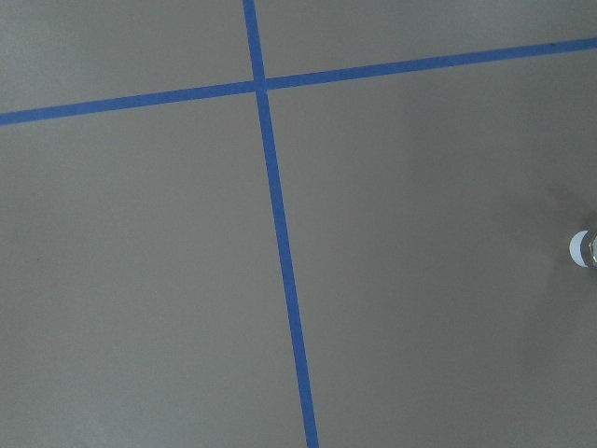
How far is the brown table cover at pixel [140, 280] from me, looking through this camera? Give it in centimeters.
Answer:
37.1 cm.
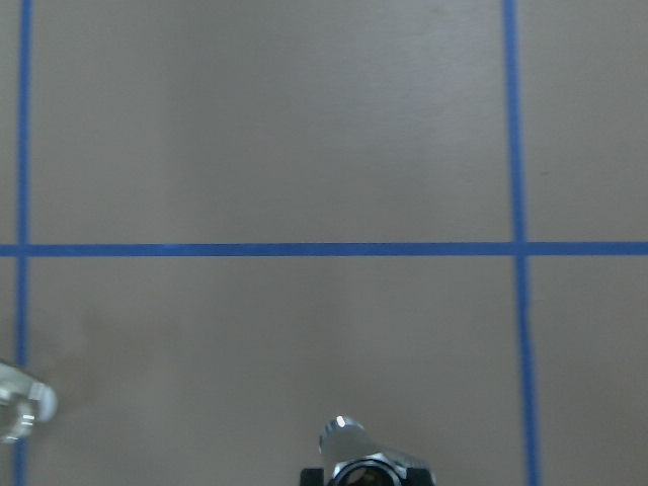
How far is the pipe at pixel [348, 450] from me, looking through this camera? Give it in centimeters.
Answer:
17.4 cm.
